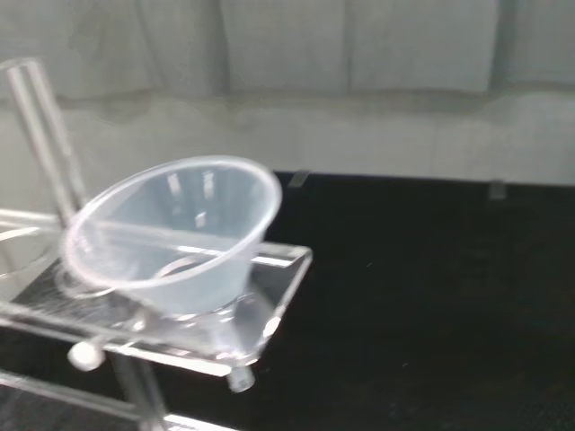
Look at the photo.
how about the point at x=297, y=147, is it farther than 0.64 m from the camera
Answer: yes
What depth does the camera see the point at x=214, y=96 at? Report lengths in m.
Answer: 1.095 m
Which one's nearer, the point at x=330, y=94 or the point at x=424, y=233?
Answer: the point at x=424, y=233
